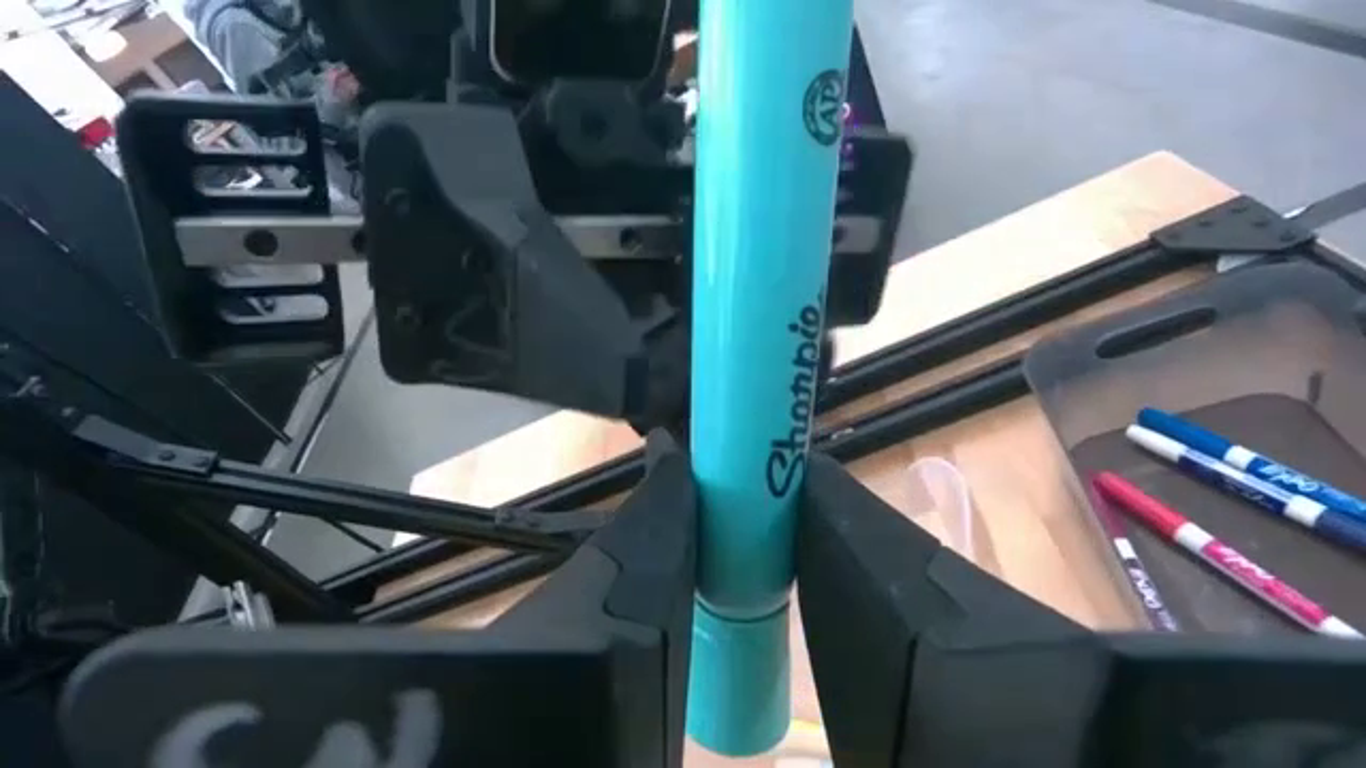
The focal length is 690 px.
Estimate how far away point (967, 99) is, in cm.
260.2
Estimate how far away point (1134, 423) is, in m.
0.392
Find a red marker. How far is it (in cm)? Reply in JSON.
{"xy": [1117, 489], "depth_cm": 36.5}
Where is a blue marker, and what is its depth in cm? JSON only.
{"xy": [1187, 434], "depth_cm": 36.5}
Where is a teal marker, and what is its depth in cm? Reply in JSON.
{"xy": [775, 41], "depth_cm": 7.9}
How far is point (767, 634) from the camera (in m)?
0.102
